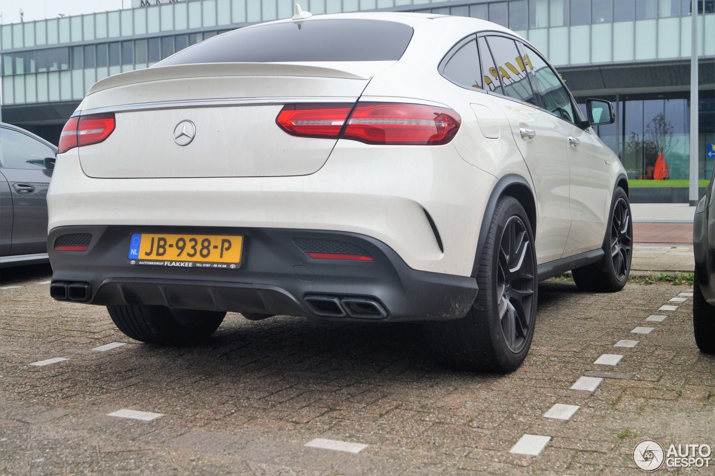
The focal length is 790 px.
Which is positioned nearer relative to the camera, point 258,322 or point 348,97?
point 348,97

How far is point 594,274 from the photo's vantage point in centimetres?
571

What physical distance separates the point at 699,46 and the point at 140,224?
93.4 feet

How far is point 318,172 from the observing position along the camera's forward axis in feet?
9.32

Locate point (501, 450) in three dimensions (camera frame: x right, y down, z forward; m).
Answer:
(0.46, 0.68, 2.51)

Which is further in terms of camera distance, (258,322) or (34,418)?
(258,322)

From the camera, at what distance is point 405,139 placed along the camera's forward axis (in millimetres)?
2838

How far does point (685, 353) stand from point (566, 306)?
1506mm

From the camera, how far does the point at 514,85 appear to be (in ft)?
13.6

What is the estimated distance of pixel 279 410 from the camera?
2982mm

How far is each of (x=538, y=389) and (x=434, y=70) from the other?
1372 millimetres

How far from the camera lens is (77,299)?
3.23 meters

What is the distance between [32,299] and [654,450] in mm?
4919

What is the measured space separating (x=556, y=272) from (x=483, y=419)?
1.68m

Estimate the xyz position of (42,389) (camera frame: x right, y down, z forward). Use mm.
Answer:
(-1346, 646, 3359)

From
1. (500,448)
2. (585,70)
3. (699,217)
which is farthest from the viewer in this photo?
(585,70)

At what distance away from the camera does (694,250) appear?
11.9 feet

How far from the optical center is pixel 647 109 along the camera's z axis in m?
30.3

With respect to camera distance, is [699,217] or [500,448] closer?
[500,448]

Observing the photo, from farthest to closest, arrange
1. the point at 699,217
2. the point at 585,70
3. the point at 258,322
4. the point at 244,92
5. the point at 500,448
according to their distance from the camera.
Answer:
the point at 585,70 > the point at 258,322 > the point at 699,217 > the point at 244,92 > the point at 500,448

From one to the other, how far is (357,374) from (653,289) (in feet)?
11.3

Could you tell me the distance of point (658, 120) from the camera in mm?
29969

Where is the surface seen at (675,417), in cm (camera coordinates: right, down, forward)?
(113, 64, 280)
